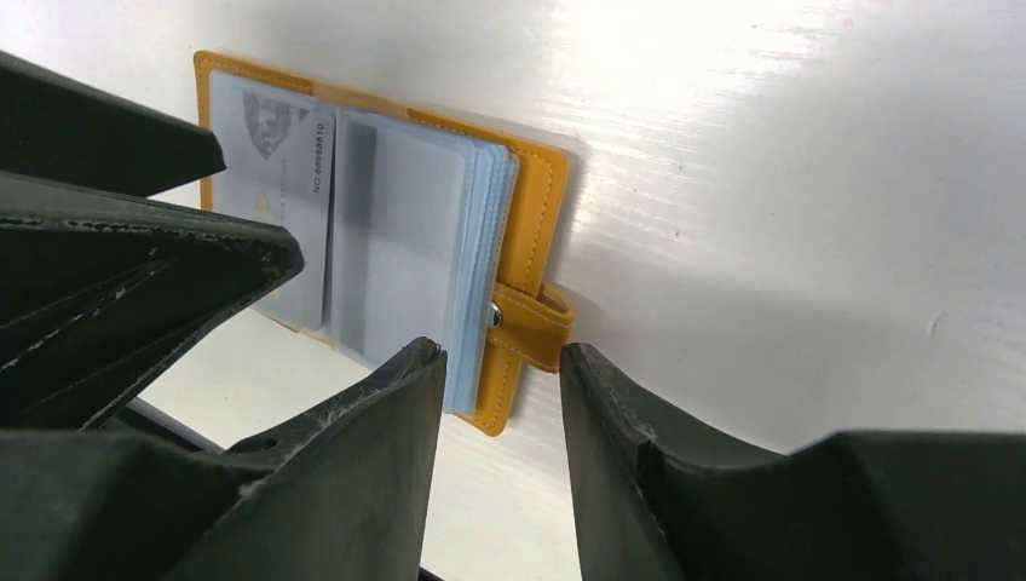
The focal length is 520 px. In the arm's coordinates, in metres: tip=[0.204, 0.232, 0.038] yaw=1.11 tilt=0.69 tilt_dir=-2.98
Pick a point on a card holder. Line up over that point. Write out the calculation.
Card holder: at (432, 287)
Spot straight below the gripper: (528, 327)
Error right in the picture ≈ -0.035 m
Error up in the picture ≈ 0.008 m
Picture right, in the arm's axes = (cos(yaw), sin(yaw)) = (cos(1.11), sin(1.11)) = (0.445, 0.896)
Picture up, in the arm's axes = (-sin(yaw), cos(yaw)) = (-0.896, 0.445)
Move = error right × picture right + error up × picture up = -0.035 × (0.445, 0.896) + 0.008 × (-0.896, 0.445) = (-0.023, -0.028) m
Target = tip + move = (0.204, 0.232) + (-0.023, -0.028) = (0.181, 0.204) m
Distance to move = √((-0.023)² + (-0.028)²) = 0.036 m
Lined up before the move (within 0.02 m)? 0.036 ≥ 0.02, so no
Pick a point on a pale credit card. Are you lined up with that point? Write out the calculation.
Pale credit card: at (272, 127)
Spot straight below the gripper: (528, 327)
Error right in the picture ≈ -0.105 m
Error up in the picture ≈ 0.058 m
Picture right, in the arm's axes = (cos(yaw), sin(yaw)) = (cos(1.11), sin(1.11)) = (0.445, 0.896)
Picture up, in the arm's axes = (-sin(yaw), cos(yaw)) = (-0.896, 0.445)
Move = error right × picture right + error up × picture up = -0.105 × (0.445, 0.896) + 0.058 × (-0.896, 0.445) = (-0.099, -0.068) m
Target = tip + move = (0.204, 0.232) + (-0.099, -0.068) = (0.105, 0.164) m
Distance to move = √((-0.099)² + (-0.068)²) = 0.120 m
Lined up (within 0.02 m)? 0.120 ≥ 0.02, so no
